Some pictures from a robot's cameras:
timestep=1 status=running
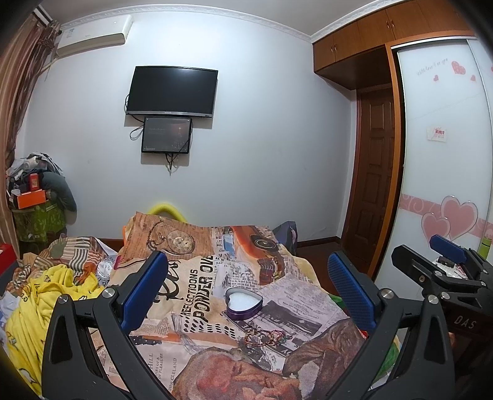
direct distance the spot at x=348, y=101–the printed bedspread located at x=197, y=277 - 2.5m.
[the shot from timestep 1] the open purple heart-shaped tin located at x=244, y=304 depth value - 0.4m.
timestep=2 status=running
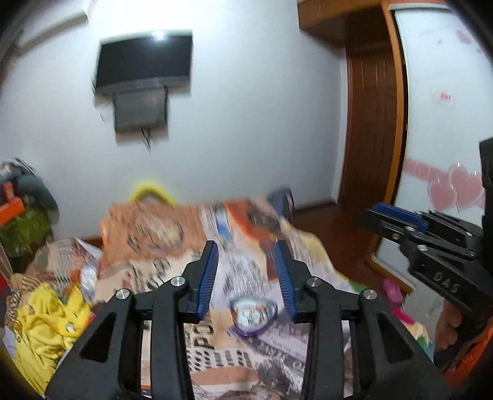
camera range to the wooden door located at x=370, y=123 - 1.6m.
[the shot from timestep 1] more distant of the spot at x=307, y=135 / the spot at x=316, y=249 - The spot at x=316, y=249.
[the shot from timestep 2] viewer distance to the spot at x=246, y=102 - 1.4m.
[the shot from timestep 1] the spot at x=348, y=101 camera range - 1.9m.
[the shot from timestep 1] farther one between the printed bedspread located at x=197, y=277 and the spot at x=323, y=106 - The spot at x=323, y=106.
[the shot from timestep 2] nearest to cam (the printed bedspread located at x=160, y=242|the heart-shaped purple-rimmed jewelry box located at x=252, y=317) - The heart-shaped purple-rimmed jewelry box.
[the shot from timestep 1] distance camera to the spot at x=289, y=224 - 1.7m.
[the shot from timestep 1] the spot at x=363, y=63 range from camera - 1.2m.
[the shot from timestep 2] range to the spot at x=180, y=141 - 1.3m.
